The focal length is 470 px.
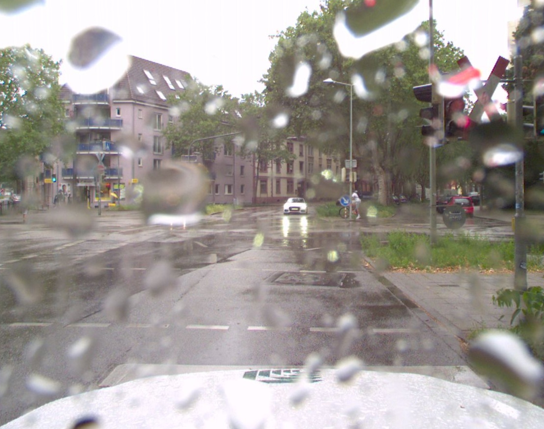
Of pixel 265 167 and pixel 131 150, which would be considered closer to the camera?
pixel 131 150

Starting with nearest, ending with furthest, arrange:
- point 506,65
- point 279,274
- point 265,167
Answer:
1. point 506,65
2. point 279,274
3. point 265,167

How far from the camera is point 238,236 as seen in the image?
15.7 meters

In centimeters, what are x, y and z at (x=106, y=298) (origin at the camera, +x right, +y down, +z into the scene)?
(-1206, 601, 3505)

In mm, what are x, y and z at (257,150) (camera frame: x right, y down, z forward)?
(-2006, -8735, 64462)

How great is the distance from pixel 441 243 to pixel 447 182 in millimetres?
4658

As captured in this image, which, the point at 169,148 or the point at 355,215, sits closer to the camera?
the point at 355,215

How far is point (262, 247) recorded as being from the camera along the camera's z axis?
1270cm

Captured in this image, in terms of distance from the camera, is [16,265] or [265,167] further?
[265,167]

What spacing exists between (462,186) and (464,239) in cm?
511

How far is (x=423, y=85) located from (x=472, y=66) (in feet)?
2.42

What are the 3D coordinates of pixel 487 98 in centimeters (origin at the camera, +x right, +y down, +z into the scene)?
(321, -171, 695)

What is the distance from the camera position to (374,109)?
114ft

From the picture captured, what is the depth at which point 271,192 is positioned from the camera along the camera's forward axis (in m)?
77.1

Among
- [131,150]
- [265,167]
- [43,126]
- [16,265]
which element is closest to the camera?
[16,265]

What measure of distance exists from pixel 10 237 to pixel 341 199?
57.3 feet

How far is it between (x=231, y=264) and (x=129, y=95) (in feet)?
157

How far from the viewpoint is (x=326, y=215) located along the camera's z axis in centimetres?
3269

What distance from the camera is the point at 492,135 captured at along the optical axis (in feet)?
22.9

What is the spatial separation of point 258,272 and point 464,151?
4.15 metres

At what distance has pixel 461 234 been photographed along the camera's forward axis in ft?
38.8

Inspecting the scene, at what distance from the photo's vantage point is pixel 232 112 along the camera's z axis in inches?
2178

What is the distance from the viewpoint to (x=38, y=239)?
48.9 ft
